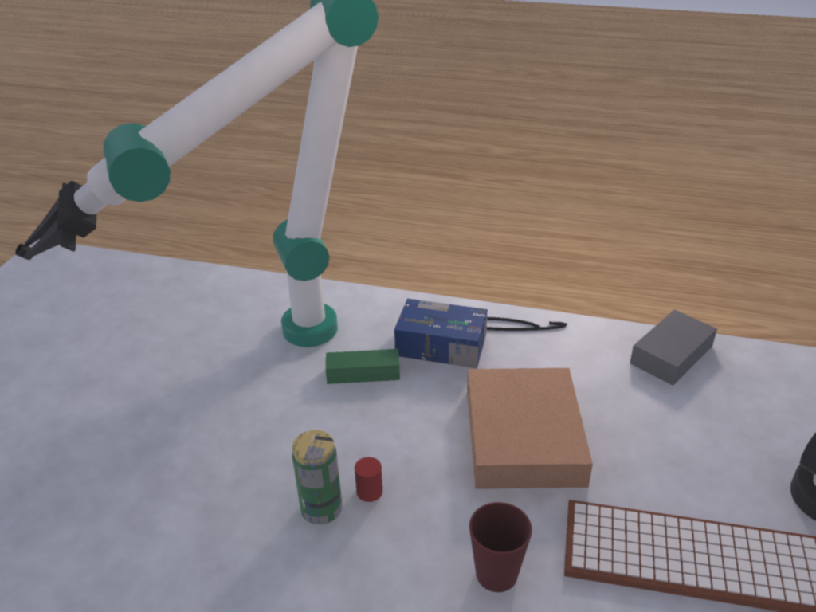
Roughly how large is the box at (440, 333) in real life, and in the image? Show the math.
True size ≈ 16.6 cm
Opposite edges: (395, 327), (485, 339)
Apparent size = √((485 - 395)² + (339 - 327)²) = 91 px
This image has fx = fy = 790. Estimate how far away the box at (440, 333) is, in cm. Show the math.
Depth = focal length × true size / apparent size = 790 × 16.6 / 91 = 144.1 cm
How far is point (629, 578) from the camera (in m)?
1.100
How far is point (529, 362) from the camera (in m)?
1.486
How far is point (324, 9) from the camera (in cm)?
119.9
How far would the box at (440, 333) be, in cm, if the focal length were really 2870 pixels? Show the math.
Depth = focal length × true size / apparent size = 2870 × 16.6 / 91 = 523.5 cm
